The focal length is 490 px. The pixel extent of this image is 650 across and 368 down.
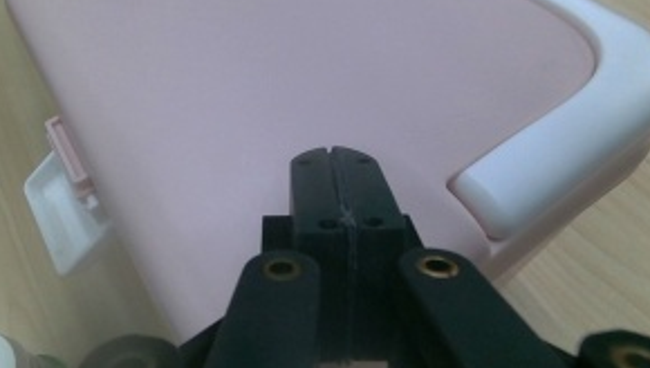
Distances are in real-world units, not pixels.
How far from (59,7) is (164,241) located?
0.12 metres

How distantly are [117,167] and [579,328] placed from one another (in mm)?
237

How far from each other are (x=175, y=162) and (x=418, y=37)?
0.07m

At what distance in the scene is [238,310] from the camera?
2.44 inches

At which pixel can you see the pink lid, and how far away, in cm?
(283, 28), 15.2 cm

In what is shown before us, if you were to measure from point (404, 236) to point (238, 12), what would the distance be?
0.11 metres

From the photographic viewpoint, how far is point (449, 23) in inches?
5.45

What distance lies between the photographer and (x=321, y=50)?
141 millimetres

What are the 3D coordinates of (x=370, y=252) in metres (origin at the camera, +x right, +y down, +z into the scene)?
(0.007, 0.011, 0.079)

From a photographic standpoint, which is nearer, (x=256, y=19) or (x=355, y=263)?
(x=355, y=263)

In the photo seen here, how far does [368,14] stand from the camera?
14.9cm

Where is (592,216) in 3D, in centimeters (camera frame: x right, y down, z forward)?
(14.8, 1.8, 28.4)

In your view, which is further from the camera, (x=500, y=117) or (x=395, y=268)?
(x=500, y=117)

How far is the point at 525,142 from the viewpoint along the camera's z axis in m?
0.11

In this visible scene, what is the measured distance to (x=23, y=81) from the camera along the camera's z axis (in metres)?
0.34

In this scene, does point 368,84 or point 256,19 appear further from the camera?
point 256,19

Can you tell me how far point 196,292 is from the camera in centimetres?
9.2

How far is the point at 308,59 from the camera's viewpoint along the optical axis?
0.14 m
